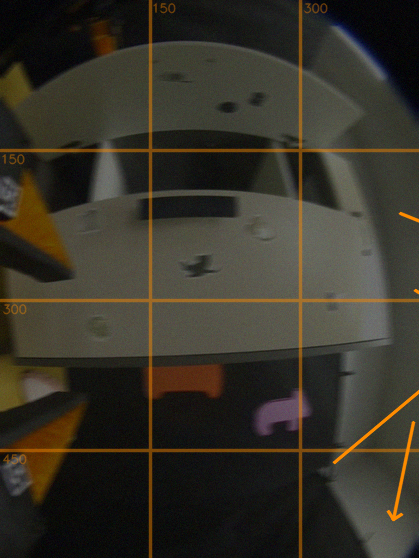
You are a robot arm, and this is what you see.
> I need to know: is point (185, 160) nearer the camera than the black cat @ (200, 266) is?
nope
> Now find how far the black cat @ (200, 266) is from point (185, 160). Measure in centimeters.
37.5
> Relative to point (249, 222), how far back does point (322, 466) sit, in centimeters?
43.8
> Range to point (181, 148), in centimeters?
54.4
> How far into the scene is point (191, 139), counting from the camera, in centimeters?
51.7
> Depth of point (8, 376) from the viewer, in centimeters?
37.9
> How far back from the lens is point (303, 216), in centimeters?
43.5
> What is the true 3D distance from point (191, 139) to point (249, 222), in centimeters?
28.8
